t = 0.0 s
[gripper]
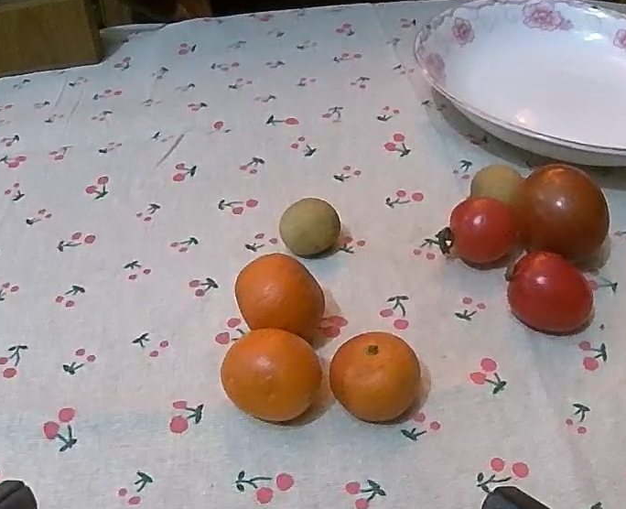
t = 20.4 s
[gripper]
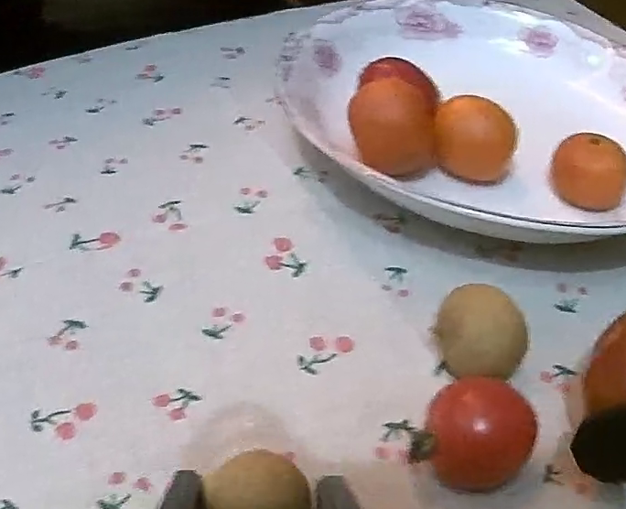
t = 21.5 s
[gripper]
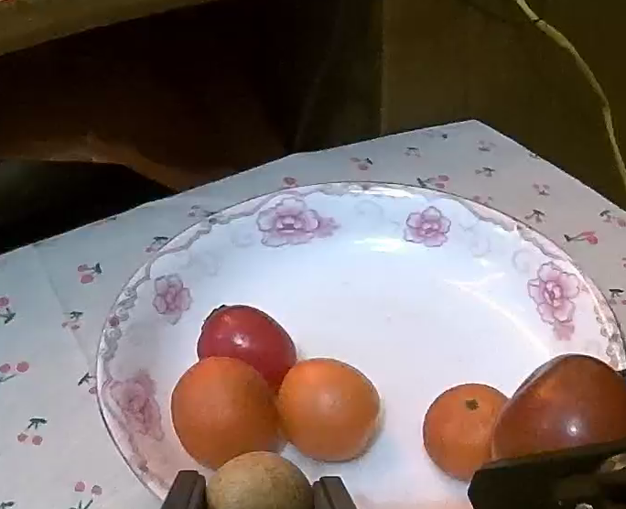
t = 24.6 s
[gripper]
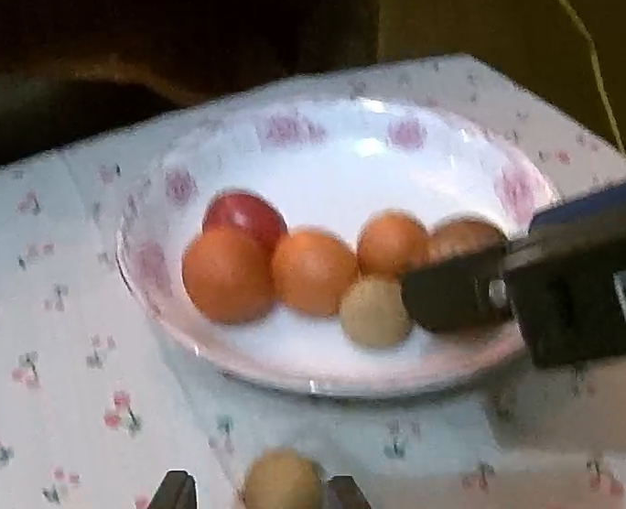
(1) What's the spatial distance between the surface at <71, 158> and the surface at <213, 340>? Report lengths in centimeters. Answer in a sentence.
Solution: The estimated distance from the surface at <213, 340> to the surface at <71, 158> is 18.1 centimetres.
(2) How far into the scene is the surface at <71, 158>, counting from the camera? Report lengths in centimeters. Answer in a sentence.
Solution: Seen from the camera, the surface at <71, 158> lies at a depth of 35.9 centimetres.
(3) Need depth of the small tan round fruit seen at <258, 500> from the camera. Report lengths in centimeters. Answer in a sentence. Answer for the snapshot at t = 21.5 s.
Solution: The camera is separated from the small tan round fruit seen at <258, 500> by 14.0 centimetres.
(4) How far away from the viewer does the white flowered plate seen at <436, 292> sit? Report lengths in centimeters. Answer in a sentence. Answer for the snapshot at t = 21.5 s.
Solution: The white flowered plate seen at <436, 292> sits 27.5 centimetres from the camera.
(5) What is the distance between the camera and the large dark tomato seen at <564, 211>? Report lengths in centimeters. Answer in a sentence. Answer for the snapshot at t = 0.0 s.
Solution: The distance between the lens and the large dark tomato seen at <564, 211> is 26.3 centimetres.
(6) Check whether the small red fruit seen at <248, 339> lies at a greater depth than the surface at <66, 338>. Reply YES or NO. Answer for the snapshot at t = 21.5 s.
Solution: NO
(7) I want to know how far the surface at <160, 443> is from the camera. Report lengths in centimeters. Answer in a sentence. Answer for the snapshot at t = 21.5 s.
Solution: The surface at <160, 443> appears at a camera distance of 20.2 centimetres.
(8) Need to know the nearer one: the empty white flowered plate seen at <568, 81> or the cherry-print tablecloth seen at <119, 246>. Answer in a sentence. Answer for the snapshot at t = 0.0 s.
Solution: For the empty white flowered plate seen at <568, 81> versus the cherry-print tablecloth seen at <119, 246>, closer to the camera is the cherry-print tablecloth.
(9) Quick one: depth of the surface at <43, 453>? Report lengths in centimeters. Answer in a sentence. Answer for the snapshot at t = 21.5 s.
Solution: The range from the camera to the surface at <43, 453> is 22.3 centimetres.
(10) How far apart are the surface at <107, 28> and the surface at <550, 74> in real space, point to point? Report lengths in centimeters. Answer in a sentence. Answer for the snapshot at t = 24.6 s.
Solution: The Euclidean distance from the surface at <107, 28> to the surface at <550, 74> measures 32.3 centimetres.
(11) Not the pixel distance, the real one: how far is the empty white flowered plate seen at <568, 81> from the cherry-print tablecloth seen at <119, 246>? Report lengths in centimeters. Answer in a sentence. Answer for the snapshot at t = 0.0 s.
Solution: The segment joining the empty white flowered plate seen at <568, 81> and the cherry-print tablecloth seen at <119, 246> has a length of 27.6 centimetres.
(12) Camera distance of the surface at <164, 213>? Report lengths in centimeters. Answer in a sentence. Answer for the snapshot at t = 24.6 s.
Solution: Relative to the camera, the surface at <164, 213> sits at a depth of 28.1 centimetres.
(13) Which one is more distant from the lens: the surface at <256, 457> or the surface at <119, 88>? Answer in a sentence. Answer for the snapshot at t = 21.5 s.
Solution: Between the surface at <119, 88> and the surface at <256, 457>, the one that lies farther from the camera is the surface at <119, 88>.
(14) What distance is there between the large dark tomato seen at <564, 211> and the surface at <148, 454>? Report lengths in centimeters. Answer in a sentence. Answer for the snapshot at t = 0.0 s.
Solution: Between the large dark tomato seen at <564, 211> and the surface at <148, 454>, the distance is 18.4 centimetres.
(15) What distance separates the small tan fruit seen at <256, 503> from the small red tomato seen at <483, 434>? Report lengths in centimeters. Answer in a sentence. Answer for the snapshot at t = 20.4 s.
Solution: The small tan fruit seen at <256, 503> and the small red tomato seen at <483, 434> are 5.6 centimetres apart.
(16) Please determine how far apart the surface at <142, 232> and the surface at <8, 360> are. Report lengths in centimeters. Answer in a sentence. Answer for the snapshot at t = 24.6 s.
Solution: Going straight from the surface at <142, 232> to the surface at <8, 360> covers 7.5 centimetres.
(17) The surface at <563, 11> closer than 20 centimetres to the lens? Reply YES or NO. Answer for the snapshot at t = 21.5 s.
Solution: NO
